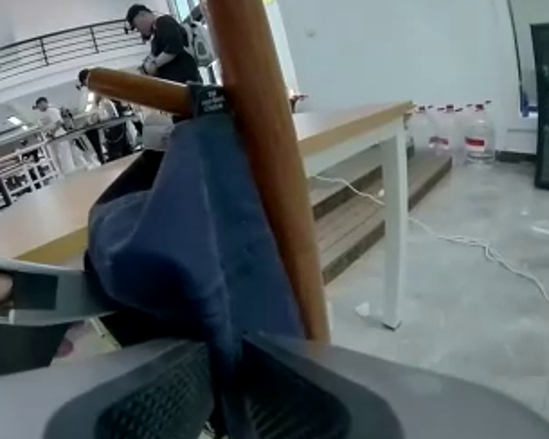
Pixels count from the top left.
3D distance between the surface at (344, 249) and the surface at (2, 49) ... 7.79 meters
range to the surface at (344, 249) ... 1.39 meters
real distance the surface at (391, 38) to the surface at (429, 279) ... 2.32 meters
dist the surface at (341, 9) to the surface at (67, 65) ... 6.09 meters
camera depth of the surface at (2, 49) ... 3.56 meters
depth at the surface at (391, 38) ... 2.29 meters
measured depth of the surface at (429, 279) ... 1.18 meters
